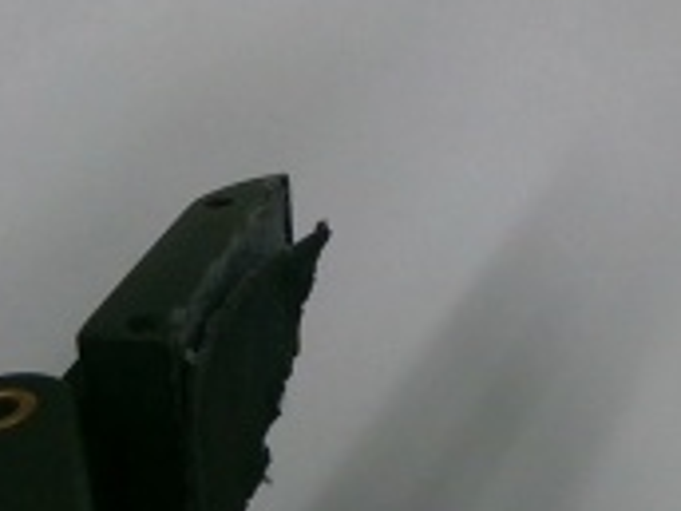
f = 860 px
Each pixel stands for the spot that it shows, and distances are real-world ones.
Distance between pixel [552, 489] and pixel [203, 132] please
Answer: About 0.103 m, straight-line.
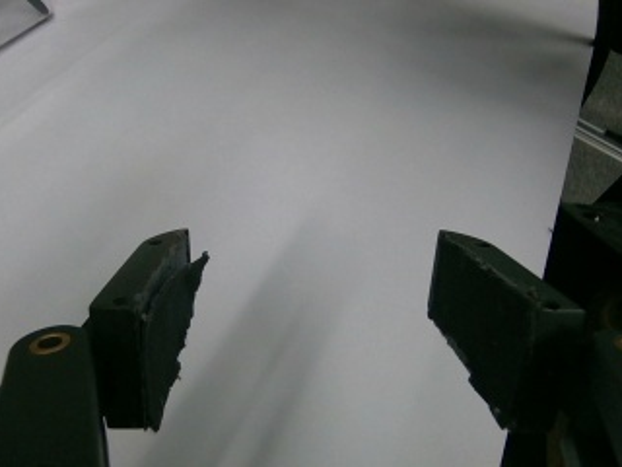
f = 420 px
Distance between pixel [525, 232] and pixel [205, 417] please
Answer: About 0.186 m, straight-line.
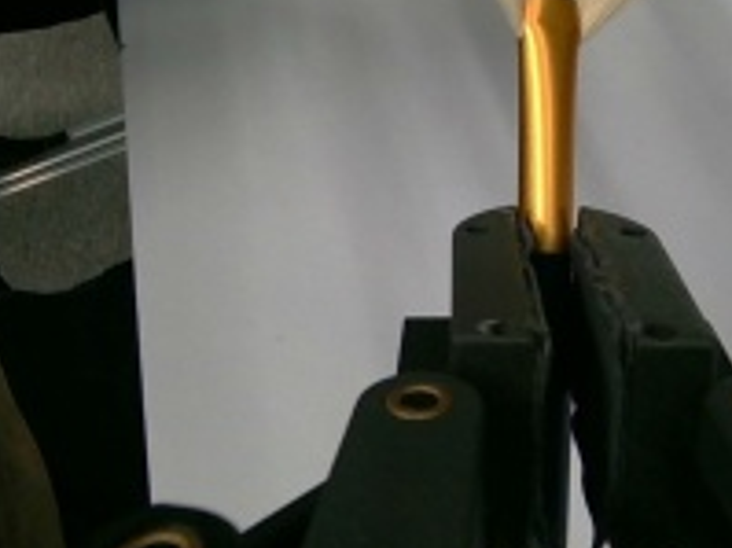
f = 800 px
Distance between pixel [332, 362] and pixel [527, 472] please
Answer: About 0.163 m, straight-line.
